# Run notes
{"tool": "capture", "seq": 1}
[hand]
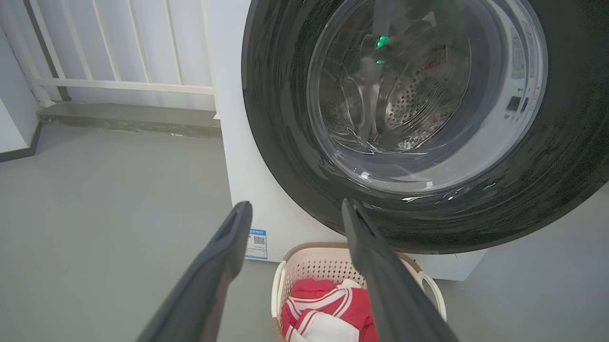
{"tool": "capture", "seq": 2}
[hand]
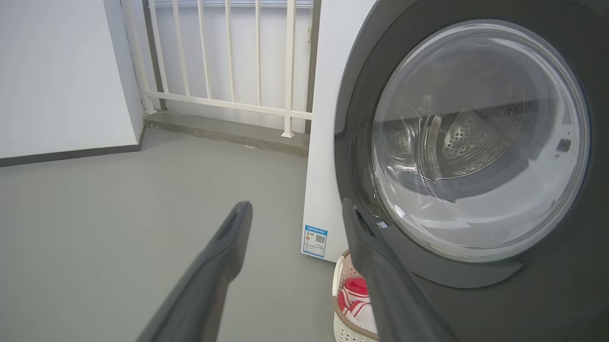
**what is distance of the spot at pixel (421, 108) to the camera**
Close to 46.0cm.

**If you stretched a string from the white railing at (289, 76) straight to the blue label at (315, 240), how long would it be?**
I get 84.8cm.

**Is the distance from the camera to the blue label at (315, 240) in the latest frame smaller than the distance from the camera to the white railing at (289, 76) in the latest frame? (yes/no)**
yes

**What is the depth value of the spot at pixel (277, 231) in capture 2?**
Close to 80.1cm.

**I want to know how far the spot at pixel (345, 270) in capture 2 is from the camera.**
54.6cm or so.

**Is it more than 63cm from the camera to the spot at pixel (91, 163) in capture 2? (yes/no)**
yes

